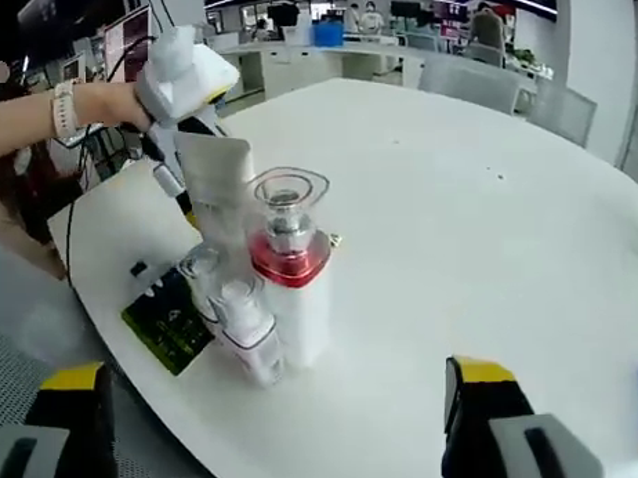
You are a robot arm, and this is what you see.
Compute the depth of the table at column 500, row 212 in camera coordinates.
about 0.389m
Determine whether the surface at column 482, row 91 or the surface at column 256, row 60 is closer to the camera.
the surface at column 482, row 91
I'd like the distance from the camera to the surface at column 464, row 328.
about 0.252m
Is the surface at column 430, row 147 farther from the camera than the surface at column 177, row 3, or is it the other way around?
the surface at column 177, row 3
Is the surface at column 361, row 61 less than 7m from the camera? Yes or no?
yes
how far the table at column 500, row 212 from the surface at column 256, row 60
about 3.859m
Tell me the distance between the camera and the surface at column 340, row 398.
about 0.208m
